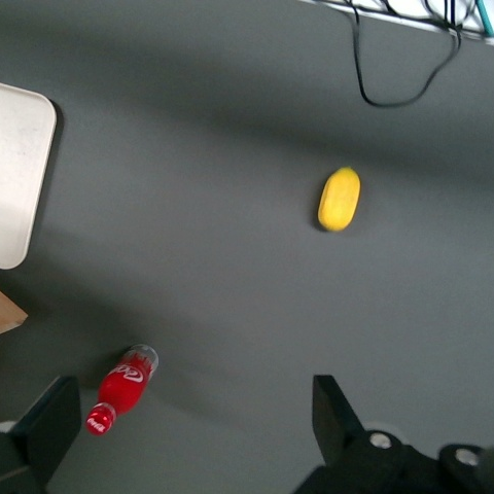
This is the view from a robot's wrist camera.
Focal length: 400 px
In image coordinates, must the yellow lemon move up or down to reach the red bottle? down
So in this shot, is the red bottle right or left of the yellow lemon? left
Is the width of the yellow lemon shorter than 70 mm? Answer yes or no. Yes
